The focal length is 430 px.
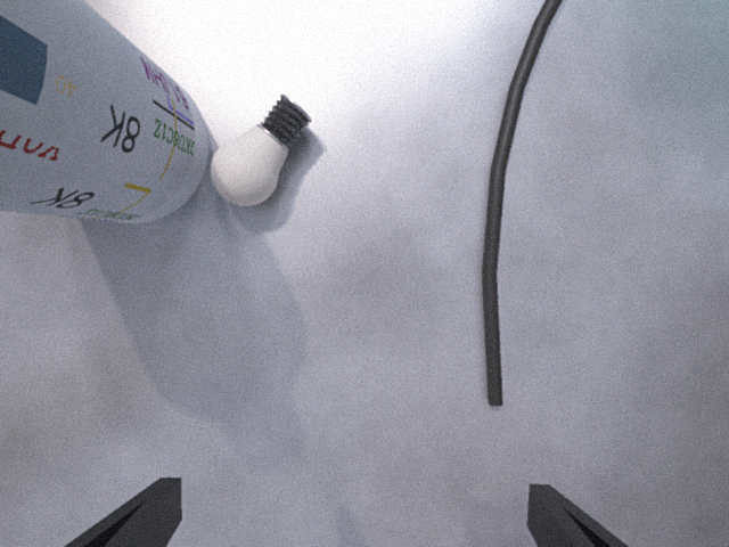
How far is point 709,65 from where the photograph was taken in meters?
0.188

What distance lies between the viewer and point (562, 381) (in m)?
0.197

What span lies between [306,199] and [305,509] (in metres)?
0.145

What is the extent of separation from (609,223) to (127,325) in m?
0.225

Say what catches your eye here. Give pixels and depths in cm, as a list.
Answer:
- bulb (257,154): 16.8 cm

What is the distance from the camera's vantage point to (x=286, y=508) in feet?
0.659

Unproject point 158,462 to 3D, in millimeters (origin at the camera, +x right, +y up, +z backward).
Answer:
(-96, -88, -200)

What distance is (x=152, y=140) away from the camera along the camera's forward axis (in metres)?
0.143

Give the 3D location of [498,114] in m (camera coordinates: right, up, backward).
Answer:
(0.060, 0.071, -0.190)

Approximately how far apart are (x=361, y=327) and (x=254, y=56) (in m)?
0.130

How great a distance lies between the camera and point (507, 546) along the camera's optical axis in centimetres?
20.1

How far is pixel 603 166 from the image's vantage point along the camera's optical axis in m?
0.191

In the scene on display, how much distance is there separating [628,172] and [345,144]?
127 mm

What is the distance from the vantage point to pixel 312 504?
20.1 centimetres

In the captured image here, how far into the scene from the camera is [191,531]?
202 millimetres
